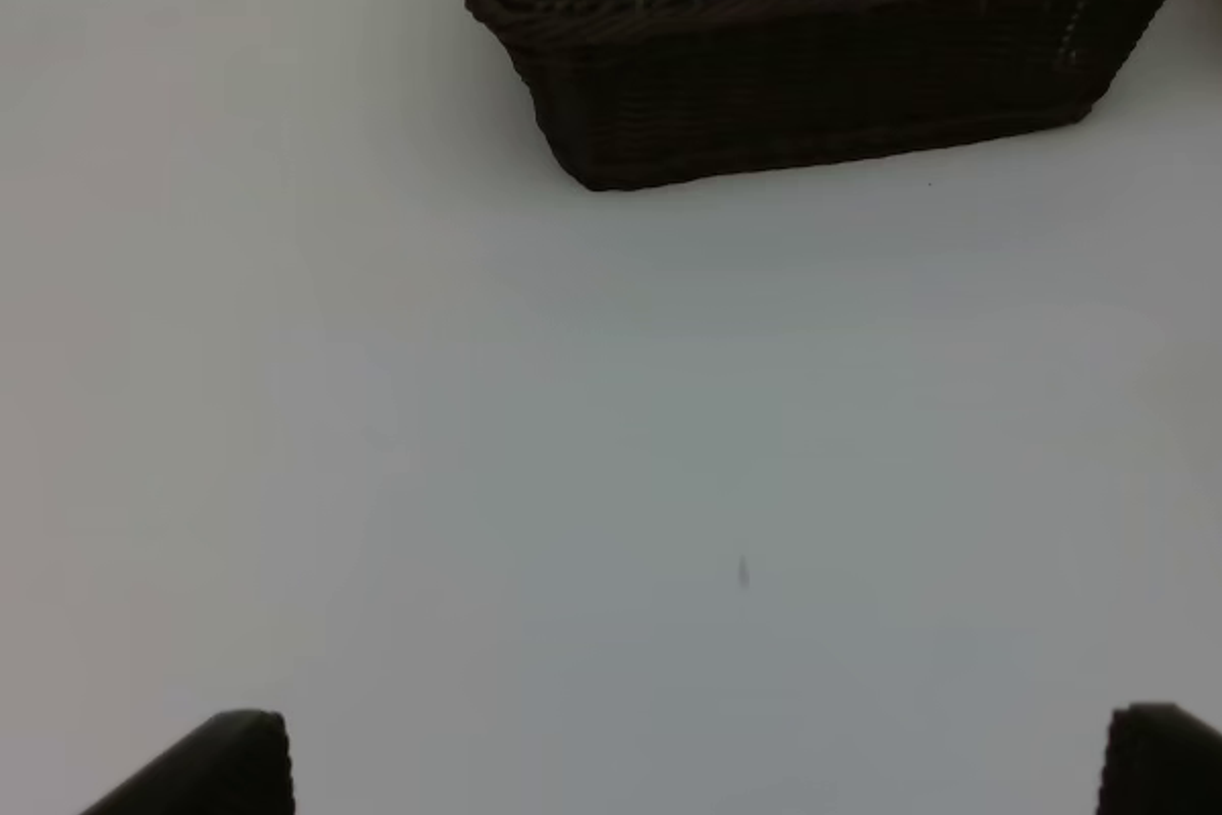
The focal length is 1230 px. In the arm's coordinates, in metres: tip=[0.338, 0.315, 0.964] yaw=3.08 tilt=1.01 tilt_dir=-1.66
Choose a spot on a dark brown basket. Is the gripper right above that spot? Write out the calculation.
Dark brown basket: pixel (815, 64)
Going straight down, the gripper lands: below the picture
Error right in the picture ≈ 0.067 m
Error up in the picture ≈ 0.351 m
Picture right, in the arm's axes = (cos(yaw), sin(yaw)) = (cos(3.08), sin(3.08)) = (-0.998, 0.062)
Picture up, in the arm's axes = (-sin(yaw), cos(yaw)) = (-0.062, -0.998)
Move = error right × picture right + error up × picture up = 0.067 × (-0.998, 0.062) + 0.351 × (-0.062, -0.998) = (-0.089, -0.346) m
Target = tip + move = (0.338, 0.315) + (-0.089, -0.346) = (0.249, -0.031) m
Length of the move = √((-0.089)² + (-0.346)²) = 0.357 m
Lined up (within 0.02 m)? 0.357 ≥ 0.02, so no
